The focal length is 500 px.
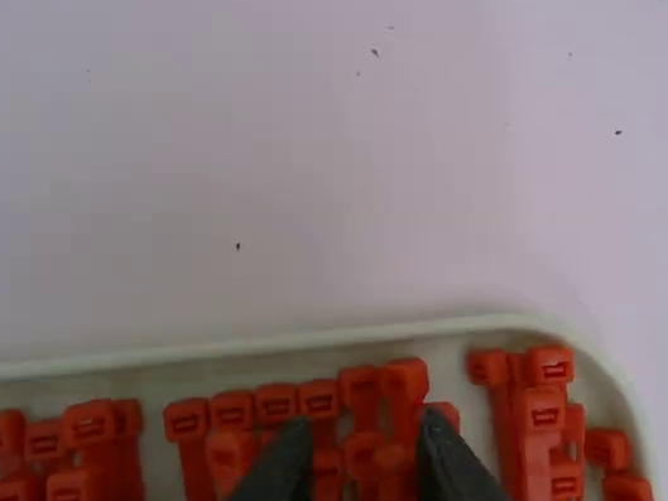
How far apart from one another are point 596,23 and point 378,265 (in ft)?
0.31

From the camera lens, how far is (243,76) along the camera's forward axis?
12.9cm

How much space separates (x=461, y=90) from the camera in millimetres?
132

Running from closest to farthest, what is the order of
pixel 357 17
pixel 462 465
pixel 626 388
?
pixel 462 465 < pixel 626 388 < pixel 357 17

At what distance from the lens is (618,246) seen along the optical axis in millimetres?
128

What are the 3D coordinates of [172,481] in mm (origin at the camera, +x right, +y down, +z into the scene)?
(-36, 51, 110)

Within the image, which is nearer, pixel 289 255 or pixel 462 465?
pixel 462 465

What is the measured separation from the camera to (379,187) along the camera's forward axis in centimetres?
12.7

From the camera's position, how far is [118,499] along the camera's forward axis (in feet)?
0.34

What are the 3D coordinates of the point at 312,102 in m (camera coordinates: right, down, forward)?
(-0.005, -0.038, 0.129)

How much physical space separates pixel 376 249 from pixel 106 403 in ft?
0.23

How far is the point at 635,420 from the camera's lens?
0.356 feet

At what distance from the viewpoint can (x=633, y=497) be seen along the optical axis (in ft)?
0.34

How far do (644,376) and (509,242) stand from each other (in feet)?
0.16

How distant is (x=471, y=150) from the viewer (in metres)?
0.13

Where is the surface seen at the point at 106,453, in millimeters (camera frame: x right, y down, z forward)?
(-47, 42, 103)

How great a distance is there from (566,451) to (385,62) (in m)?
0.11

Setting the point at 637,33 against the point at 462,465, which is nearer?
the point at 462,465

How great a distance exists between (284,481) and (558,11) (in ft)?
0.46

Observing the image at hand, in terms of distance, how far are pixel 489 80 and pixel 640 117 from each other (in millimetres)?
45

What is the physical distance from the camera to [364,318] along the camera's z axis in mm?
122

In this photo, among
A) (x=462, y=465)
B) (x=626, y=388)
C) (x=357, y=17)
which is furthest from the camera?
(x=357, y=17)

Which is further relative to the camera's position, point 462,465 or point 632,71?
point 632,71
